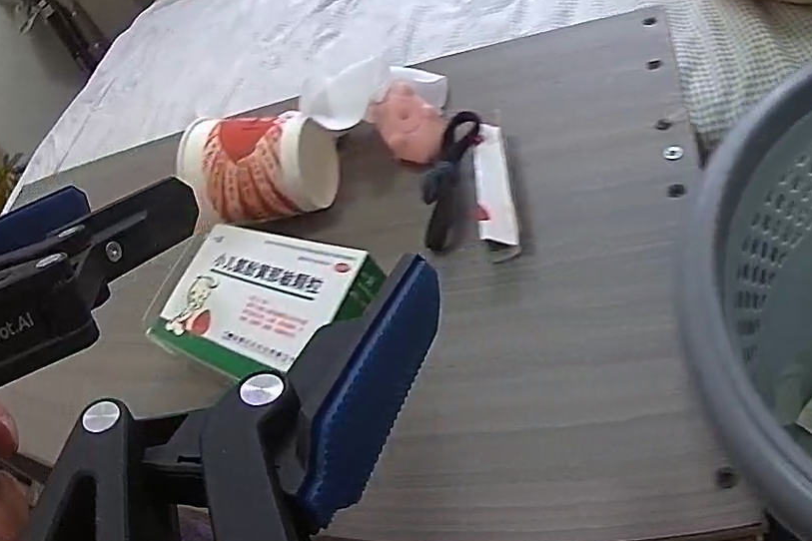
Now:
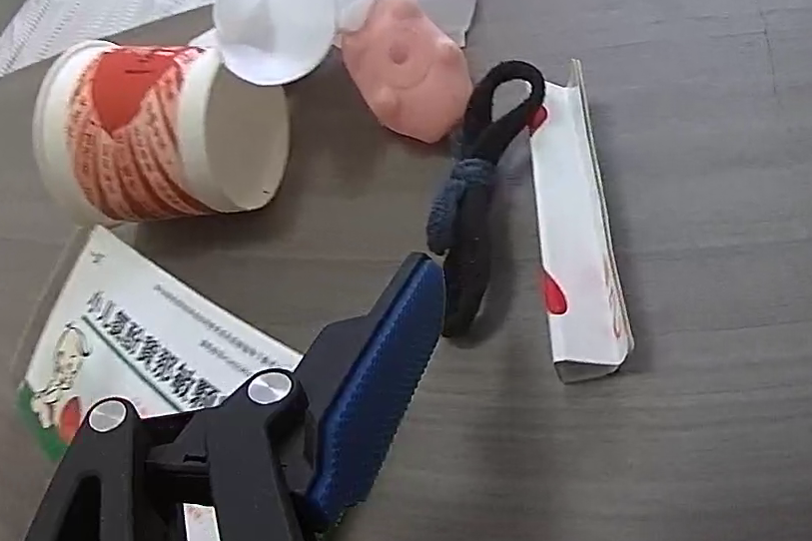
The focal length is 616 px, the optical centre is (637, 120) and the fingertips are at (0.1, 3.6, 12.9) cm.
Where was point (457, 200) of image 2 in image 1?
[437, 178]
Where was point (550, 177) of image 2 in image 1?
[484, 170]
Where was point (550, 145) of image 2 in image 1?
[485, 154]
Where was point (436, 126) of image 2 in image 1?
[426, 153]
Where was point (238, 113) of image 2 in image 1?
[315, 149]
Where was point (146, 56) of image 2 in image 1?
[252, 122]
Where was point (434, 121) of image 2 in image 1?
[425, 151]
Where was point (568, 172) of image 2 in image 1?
[494, 168]
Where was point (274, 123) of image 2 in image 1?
[331, 160]
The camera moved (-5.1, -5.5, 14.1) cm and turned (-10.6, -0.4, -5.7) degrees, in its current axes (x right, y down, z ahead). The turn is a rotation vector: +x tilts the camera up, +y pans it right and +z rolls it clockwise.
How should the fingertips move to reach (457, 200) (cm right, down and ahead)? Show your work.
Match in image 1: (437, 178)
Lens distortion: small
With the camera's turn undone = (437, 178) rotated by (10.6, 0.4, 5.7) degrees = (442, 44)
Shift in y = 44 − 200 = -156 px
Pixels from centre = 44 − 120 = -76 px
Depth = (focal length × move down − pixels from centre × move ahead) / shift = (616 × (-5.5) − (-76) × 14.1) / (-156) = (-3388 − (-1071.6)) / (-156) = -2316.4 / (-156) = 14.8 cm
Right of the camera ≈ -4.5 cm
Down from the camera ≈ 2.0 cm
From the fingertips = (right, down, depth) − fingertips = (-4.5, 2.0, 14.8) − (0.1, 3.6, 12.9) = (-4.6, -1.6, 1.9) cm
Would the fingertips close on that exact spot? no
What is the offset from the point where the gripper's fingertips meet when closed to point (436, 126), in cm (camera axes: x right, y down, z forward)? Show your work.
Match in image 1: (426, 153)
Lens distortion: small
With the camera's turn undone = (426, 153) rotated by (10.6, 0.4, 5.7) degrees = (432, 18)
Shift in y = 18 − 126 = -108 px
Pixels from centre = 18 − 120 = -102 px
Depth = (focal length × move down − pixels from centre × move ahead) / shift = (616 × (-5.5) − (-102) × 14.1) / (-108) = (-3388 − (-1438.2)) / (-108) = -1949.8 / (-108) = 18.1 cm
Right of the camera ≈ -6.1 cm
Down from the camera ≈ 0.2 cm
From the fingertips = (right, down, depth) − fingertips = (-6.1, 0.2, 18.1) − (0.1, 3.6, 12.9) = (-6.2, -3.4, 5.2) cm
Would the fingertips close on that exact spot? no
